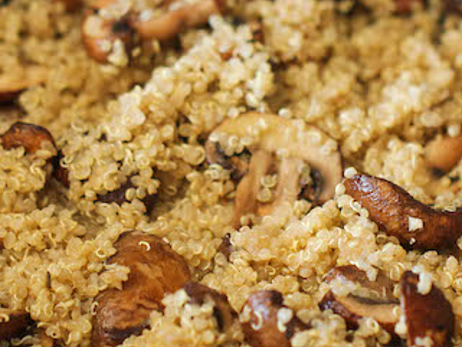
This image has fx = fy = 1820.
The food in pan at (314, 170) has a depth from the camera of 46.9 cm.
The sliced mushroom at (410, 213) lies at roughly 44.0 cm from the camera.
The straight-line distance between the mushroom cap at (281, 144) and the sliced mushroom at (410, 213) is 4.8 cm.
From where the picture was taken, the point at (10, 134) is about 47.3 cm away.
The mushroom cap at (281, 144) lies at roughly 47.1 cm from the camera.
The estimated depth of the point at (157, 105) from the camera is 47.1 cm.
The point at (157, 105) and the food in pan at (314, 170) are 4.4 cm apart.
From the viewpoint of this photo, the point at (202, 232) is 46.3 cm away.
